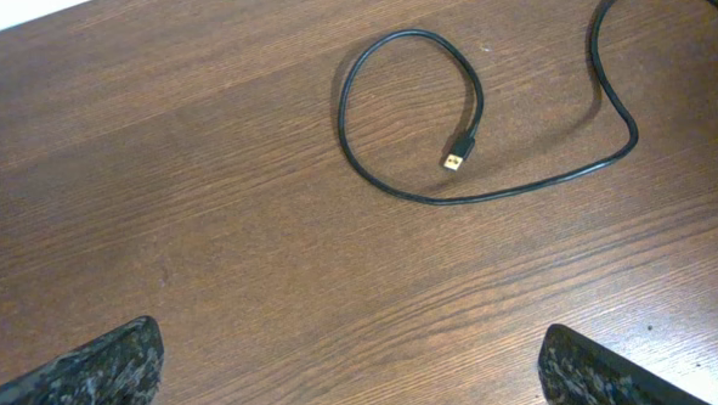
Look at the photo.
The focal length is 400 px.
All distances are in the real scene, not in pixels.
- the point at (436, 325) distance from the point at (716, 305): 8.5 inches
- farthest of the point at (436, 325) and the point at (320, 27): the point at (320, 27)
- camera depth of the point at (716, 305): 11.9 inches
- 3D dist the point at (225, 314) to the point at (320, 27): 10.7 inches
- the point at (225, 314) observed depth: 12.5 inches
